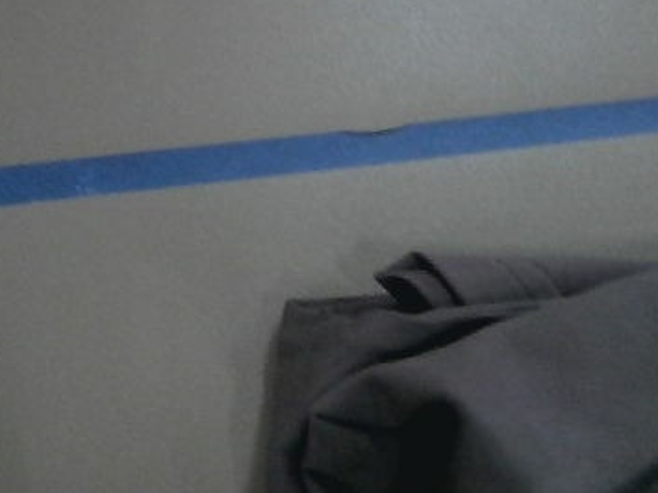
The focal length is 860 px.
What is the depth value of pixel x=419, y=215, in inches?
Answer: 8.3 inches
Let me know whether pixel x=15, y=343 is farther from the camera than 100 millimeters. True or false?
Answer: True
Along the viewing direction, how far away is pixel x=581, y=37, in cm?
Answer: 22.9 centimeters
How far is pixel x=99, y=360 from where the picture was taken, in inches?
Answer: 7.7 inches
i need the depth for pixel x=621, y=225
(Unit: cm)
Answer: 21.6 centimeters
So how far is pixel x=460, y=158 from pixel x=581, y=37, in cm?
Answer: 5.0 centimeters
